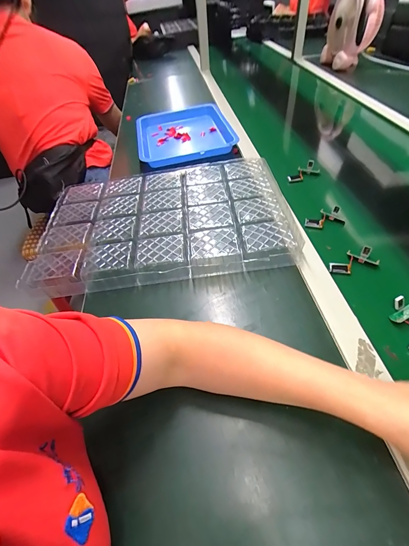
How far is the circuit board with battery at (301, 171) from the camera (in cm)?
61.6
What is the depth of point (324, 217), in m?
0.505
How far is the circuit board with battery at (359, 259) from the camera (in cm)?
43.8
